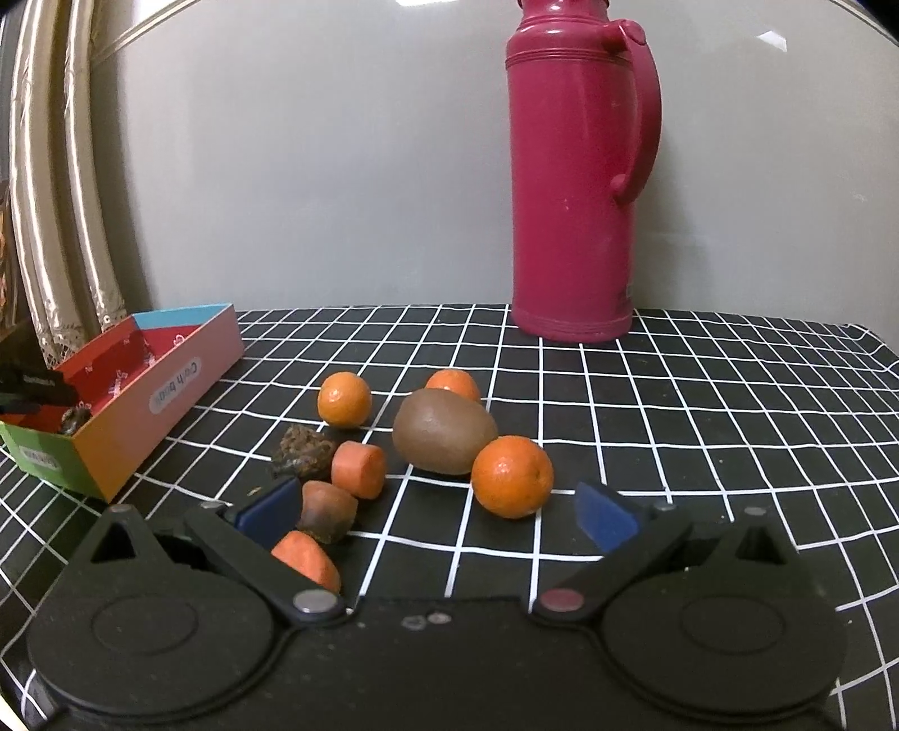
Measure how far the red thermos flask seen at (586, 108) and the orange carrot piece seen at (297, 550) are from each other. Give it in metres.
It comes to 0.377 m.
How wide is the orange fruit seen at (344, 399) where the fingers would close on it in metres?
It measures about 0.037 m.
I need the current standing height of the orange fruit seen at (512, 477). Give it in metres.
I'd say 0.040 m.
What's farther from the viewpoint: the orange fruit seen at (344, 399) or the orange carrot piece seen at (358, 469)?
The orange fruit is the more distant one.
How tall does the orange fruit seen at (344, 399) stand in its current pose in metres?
I'd say 0.037 m.
